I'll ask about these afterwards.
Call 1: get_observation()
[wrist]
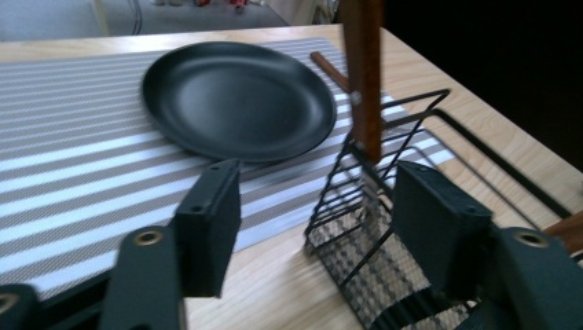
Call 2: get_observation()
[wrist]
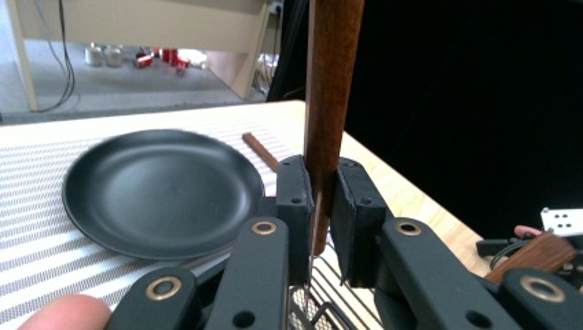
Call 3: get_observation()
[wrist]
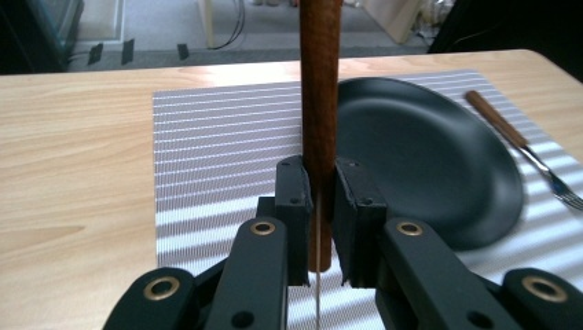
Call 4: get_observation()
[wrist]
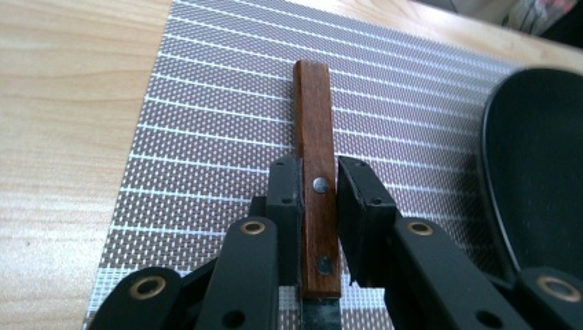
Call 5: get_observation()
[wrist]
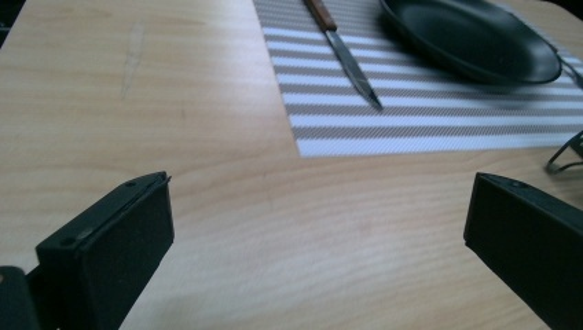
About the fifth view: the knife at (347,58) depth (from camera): 27.2 centimetres
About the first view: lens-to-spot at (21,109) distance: 28.2 centimetres
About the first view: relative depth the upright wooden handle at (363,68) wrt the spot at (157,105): -15.3 centimetres
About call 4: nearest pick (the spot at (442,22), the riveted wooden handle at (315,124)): the riveted wooden handle at (315,124)
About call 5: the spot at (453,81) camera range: 29.4 centimetres
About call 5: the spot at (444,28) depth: 35.6 centimetres
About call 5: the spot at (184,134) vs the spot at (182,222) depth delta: 3.3 centimetres
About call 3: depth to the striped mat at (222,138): 29.0 centimetres
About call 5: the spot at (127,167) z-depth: 15.6 centimetres
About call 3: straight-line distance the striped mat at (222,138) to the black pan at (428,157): 20.7 centimetres
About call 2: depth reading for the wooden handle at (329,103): 8.4 centimetres
